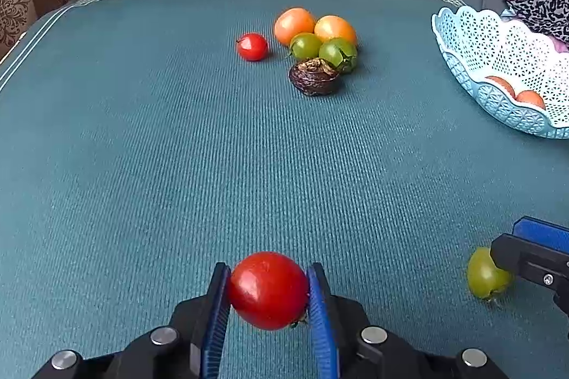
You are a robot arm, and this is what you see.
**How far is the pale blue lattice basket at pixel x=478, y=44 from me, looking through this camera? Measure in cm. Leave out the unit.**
31.2

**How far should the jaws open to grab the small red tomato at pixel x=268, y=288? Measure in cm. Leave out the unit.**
2.8

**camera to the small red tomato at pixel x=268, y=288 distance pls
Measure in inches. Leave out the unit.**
4.2

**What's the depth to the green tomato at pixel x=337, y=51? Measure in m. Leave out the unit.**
0.264

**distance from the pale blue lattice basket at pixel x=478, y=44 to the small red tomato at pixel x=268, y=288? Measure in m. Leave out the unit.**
0.388

